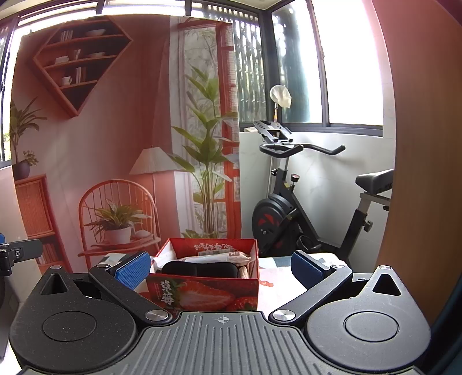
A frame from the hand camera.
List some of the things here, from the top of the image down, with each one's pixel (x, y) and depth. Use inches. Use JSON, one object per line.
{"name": "black exercise bike", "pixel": [281, 226], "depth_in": 52.0}
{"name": "white plastic package", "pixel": [239, 258], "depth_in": 23.5}
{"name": "red cardboard box", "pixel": [175, 294], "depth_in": 21.4}

